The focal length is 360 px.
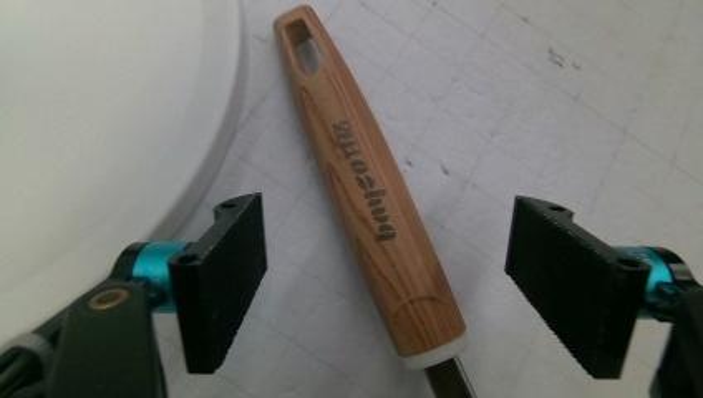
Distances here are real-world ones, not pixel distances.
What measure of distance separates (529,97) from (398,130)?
0.06 meters

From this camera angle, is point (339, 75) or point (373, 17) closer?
point (339, 75)

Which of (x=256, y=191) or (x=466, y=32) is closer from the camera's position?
(x=256, y=191)

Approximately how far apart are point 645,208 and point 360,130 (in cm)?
12.2

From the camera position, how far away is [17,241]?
0.10 metres

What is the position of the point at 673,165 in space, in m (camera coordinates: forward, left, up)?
(0.149, -0.134, 0.014)

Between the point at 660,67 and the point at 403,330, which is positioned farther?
the point at 660,67

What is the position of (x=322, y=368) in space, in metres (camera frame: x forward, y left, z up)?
(0.112, 0.009, -0.053)

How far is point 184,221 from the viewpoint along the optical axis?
11.5cm

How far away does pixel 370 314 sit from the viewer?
0.12m

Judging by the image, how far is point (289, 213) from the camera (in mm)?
121

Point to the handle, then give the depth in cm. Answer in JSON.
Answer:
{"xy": [357, 174], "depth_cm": 10.7}

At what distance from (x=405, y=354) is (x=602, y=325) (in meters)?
0.05

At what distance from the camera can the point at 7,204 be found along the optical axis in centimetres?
9.9

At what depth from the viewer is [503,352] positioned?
12.2 centimetres

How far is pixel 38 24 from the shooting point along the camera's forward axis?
11.1cm

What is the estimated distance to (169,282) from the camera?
6.4 cm

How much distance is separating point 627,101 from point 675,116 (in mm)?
23
